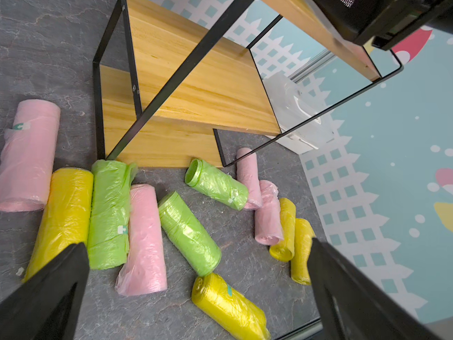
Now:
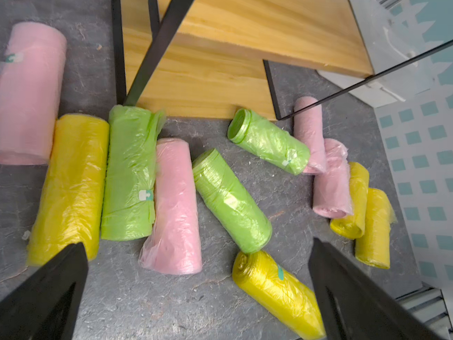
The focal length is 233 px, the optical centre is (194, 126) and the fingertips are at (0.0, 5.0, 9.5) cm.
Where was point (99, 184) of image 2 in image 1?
[85, 222]
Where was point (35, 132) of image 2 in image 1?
[38, 183]
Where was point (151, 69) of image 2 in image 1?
[132, 136]
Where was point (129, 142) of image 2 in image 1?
[110, 188]
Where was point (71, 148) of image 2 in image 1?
[64, 195]
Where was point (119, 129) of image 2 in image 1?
[102, 178]
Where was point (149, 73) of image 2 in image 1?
[130, 138]
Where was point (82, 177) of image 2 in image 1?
[73, 216]
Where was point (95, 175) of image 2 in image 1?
[83, 215]
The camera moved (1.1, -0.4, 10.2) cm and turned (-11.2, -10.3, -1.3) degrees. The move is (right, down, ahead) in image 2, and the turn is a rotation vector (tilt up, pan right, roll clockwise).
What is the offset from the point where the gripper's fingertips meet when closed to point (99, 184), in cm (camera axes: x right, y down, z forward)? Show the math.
Match in image 1: (85, 222)
Lens distortion: small
Corrected for the turn = (85, 222) rotated by (11.2, 10.3, 1.3) degrees = (136, 166)
Disparity in x = 136 − 99 = 37 px
Pixels from centre = 136 − 194 = -58 px
Depth = (focal length × move right − pixels from centre × move ahead) ÷ disparity = (233 × 1.1 − (-58) × 10.2) ÷ 37 = (256.3 − (-591.6)) ÷ 37 = 847.9 ÷ 37 = 22.9 cm
Right of the camera ≈ -9.4 cm
Down from the camera ≈ 5.3 cm
Offset = (right, down, depth) − fingertips = (-9.4, 5.3, 22.9) − (0.0, 5.0, 9.5) = (-9.4, 0.3, 13.4) cm
Would closing now pinch that exact spot? no
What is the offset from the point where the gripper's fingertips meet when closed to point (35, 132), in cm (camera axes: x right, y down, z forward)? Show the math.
Match in image 1: (38, 183)
Lens distortion: small
Corrected for the turn = (38, 183) rotated by (11.2, 10.3, 1.3) degrees = (95, 131)
Disparity in x = 95 − 35 = 60 px
Pixels from centre = 95 − 194 = -99 px
Depth = (focal length × move right − pixels from centre × move ahead) ÷ disparity = (233 × 1.1 − (-99) × 10.2) ÷ 60 = (256.3 − (-1009.8)) ÷ 60 = 1266.1 ÷ 60 = 21.1 cm
Right of the camera = (x − centre x) × depth ÷ focal length = (35 − 194) × 21.1 ÷ 233 = -14.4 cm
Down from the camera = (y − centre y) × depth ÷ focal length = (132 − 126) × 21.1 ÷ 233 = 0.5 cm
Offset = (right, down, depth) − fingertips = (-14.4, 0.5, 21.1) − (0.0, 5.0, 9.5) = (-14.4, -4.5, 11.6) cm
Would closing now pinch that exact spot? no
